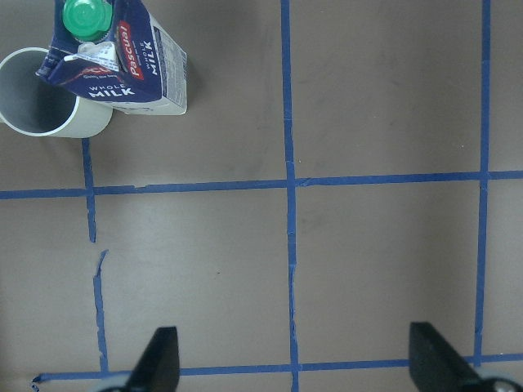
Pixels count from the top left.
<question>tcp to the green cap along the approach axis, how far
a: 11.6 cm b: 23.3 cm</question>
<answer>a</answer>
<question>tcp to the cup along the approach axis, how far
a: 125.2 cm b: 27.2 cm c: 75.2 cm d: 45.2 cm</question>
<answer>b</answer>
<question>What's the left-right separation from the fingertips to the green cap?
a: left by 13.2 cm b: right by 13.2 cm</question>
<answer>a</answer>
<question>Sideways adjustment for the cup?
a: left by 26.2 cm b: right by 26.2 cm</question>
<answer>a</answer>
